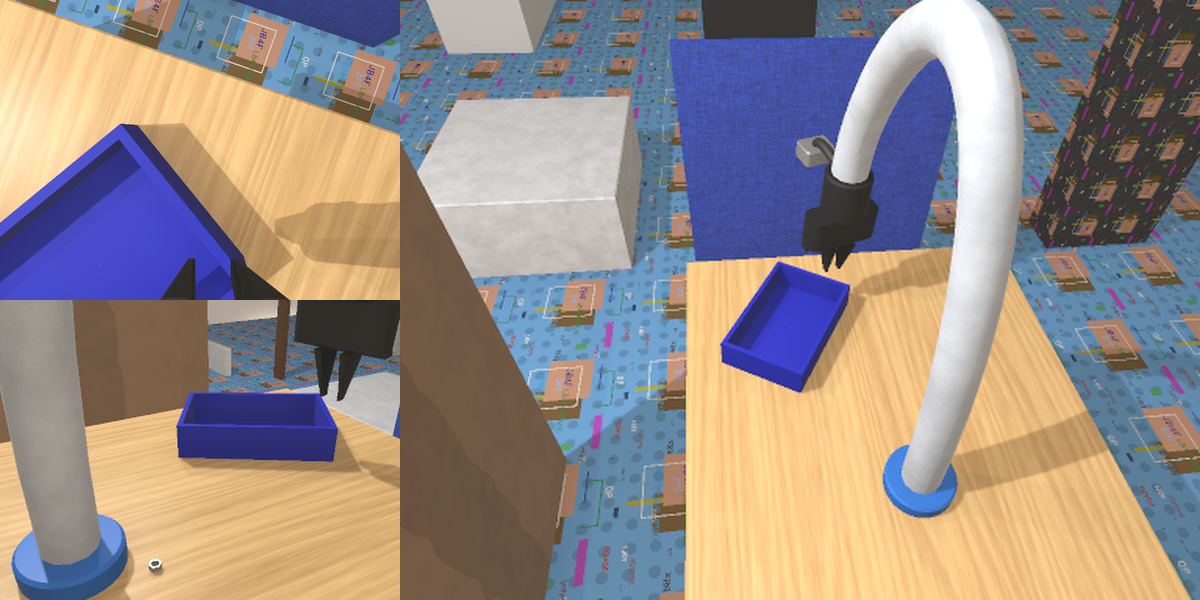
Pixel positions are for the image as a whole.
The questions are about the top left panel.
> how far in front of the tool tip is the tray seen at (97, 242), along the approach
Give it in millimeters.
70 millimeters
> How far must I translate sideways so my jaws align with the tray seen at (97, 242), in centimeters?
8.1 centimeters to the left
